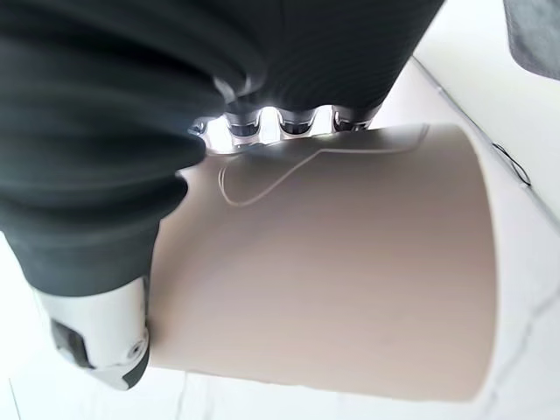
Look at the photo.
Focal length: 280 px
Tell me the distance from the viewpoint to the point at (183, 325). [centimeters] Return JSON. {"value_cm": 9.7}
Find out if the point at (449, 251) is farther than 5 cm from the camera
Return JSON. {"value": true}
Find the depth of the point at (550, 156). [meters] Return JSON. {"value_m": 0.401}
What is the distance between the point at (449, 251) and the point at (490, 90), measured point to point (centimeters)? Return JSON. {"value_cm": 52.7}
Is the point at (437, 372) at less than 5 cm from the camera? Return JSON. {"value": false}
